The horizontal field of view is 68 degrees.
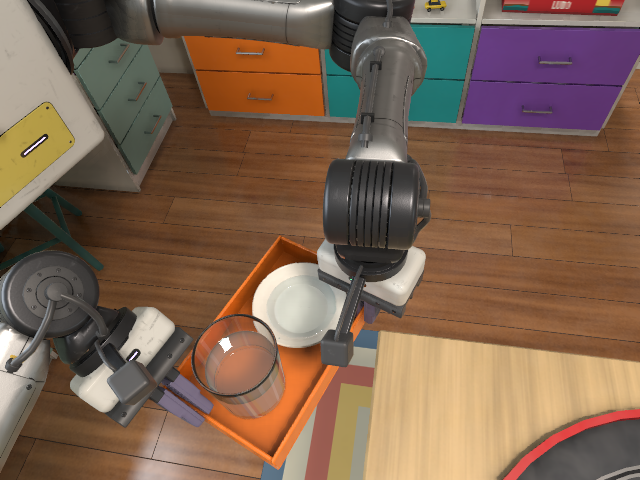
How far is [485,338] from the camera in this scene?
147.3cm

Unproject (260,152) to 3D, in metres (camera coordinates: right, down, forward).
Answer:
(-0.253, -0.372, 2.024)

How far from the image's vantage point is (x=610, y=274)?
1.565m

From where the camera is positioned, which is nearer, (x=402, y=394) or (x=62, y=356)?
(x=62, y=356)

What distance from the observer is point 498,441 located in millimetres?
640

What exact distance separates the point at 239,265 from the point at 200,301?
185mm

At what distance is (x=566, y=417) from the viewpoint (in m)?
0.650

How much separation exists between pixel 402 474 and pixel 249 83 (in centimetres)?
167.8

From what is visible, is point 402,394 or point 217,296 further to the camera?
point 217,296

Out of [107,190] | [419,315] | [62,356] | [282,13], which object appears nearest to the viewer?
[62,356]

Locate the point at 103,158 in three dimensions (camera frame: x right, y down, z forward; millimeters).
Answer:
(-820, -308, 1803)

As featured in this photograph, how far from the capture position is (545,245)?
5.408ft

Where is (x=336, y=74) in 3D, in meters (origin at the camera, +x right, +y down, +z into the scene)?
(0.064, -0.641, 1.846)

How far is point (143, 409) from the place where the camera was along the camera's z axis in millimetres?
1429

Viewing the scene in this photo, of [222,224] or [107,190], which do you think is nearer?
[222,224]

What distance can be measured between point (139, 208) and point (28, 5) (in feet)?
4.715

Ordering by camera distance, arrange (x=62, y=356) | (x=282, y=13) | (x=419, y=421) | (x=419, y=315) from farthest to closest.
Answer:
(x=419, y=315) → (x=419, y=421) → (x=282, y=13) → (x=62, y=356)

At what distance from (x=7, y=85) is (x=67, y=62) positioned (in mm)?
79

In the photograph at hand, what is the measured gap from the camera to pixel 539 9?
1.572 meters

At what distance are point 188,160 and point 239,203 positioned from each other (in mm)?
352

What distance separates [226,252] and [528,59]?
126.7cm

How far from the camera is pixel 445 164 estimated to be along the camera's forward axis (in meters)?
1.901

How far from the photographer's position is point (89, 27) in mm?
597
